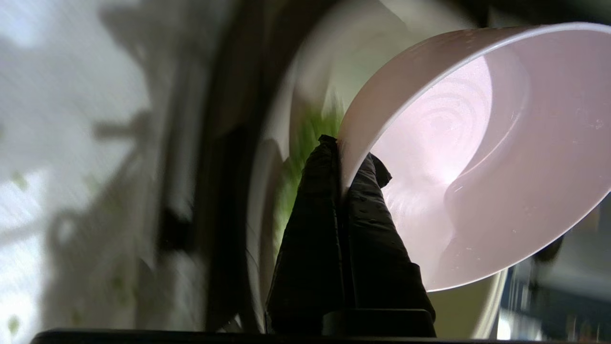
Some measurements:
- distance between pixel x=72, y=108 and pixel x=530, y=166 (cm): 29.5
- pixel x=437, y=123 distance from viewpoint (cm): 16.5
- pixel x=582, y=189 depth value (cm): 15.6
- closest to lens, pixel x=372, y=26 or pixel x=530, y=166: pixel x=530, y=166
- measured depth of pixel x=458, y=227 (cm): 18.7
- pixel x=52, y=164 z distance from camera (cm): 21.2
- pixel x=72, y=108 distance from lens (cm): 21.7
